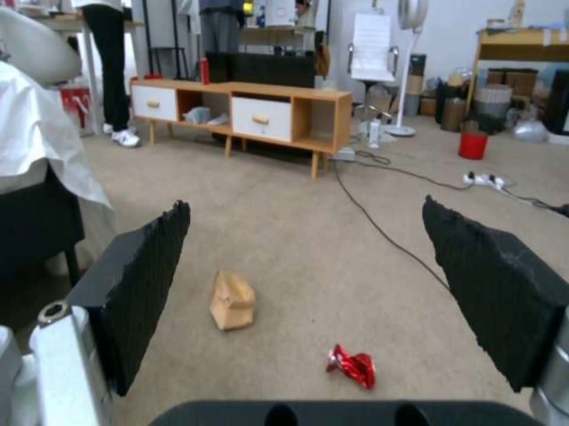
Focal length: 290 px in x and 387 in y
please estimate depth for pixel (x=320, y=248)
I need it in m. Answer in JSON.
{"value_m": 1.17}
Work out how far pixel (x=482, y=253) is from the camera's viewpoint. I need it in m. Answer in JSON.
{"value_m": 0.09}
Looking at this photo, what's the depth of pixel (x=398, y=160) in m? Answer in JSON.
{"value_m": 2.17}
